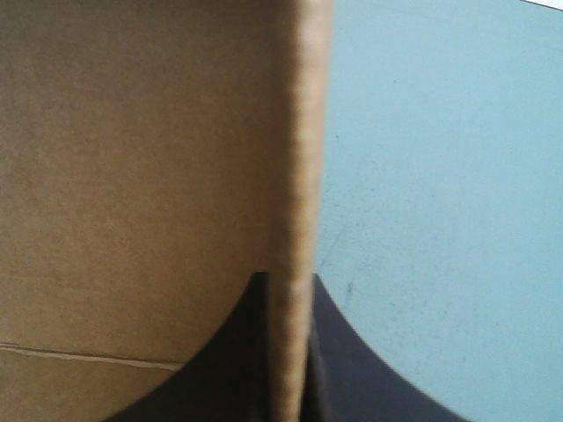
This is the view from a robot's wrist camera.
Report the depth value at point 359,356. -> 0.080 m.
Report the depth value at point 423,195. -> 0.415 m.
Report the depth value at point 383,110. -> 0.438 m.
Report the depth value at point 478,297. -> 0.391 m.
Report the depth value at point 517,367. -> 0.376 m.
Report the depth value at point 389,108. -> 0.439 m.
